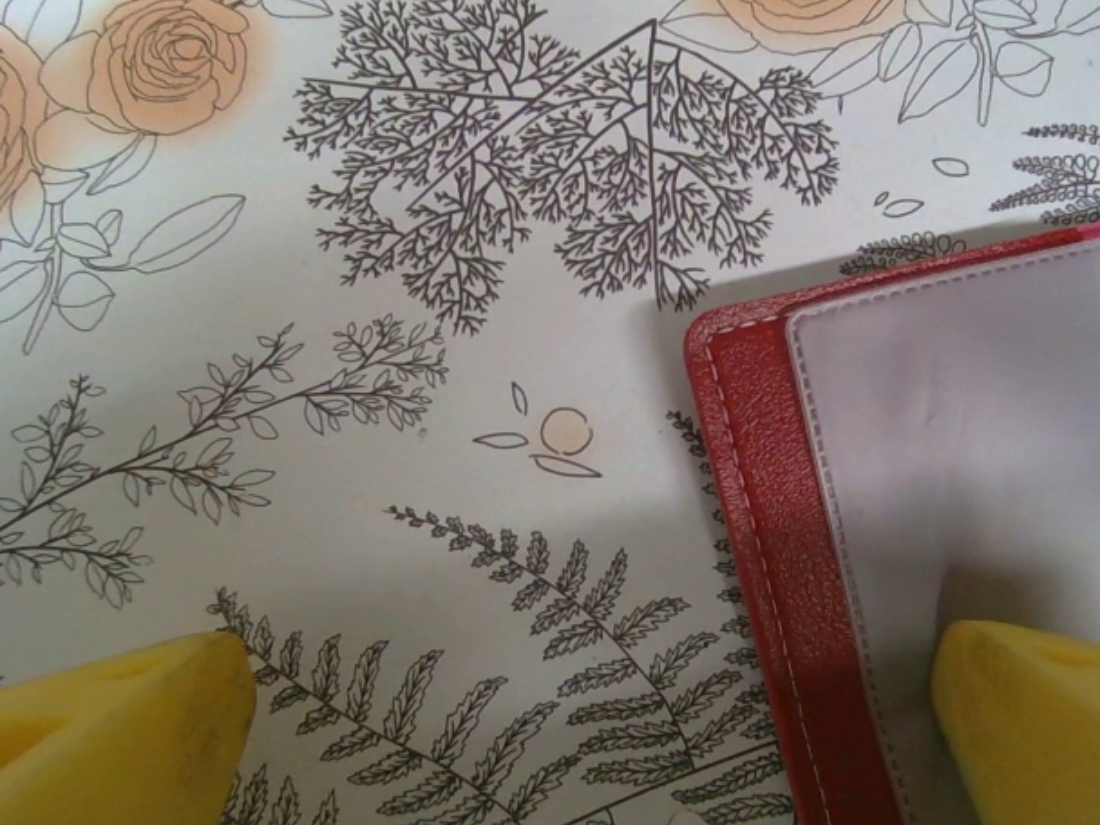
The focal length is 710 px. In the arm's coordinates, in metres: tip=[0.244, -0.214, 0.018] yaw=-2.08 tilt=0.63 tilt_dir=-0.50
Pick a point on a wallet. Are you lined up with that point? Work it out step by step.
Wallet: at (930, 433)
Going straight down, the gripper lands at: (598, 652)
Gap right in the image ≈ 0.047 m
Gap up in the image ≈ 0.030 m
Image right, in the arm's axes = (cos(yaw), sin(yaw)) = (cos(-2.08), sin(-2.08)) = (-0.487, -0.873)
Image up, in the arm's axes = (-sin(yaw), cos(yaw)) = (0.873, -0.487)
Move = gap right × image right + gap up × image up = 0.047 × (-0.487, -0.873) + 0.030 × (0.873, -0.487) = (0.003, -0.056) m
New position = tip + move = (0.244, -0.214) + (0.003, -0.056) = (0.247, -0.270) m
Distance to move = √(0.003² + (-0.056)²) = 0.056 m
Lined up (within 0.02 m)? 0.056 ≥ 0.02, so no
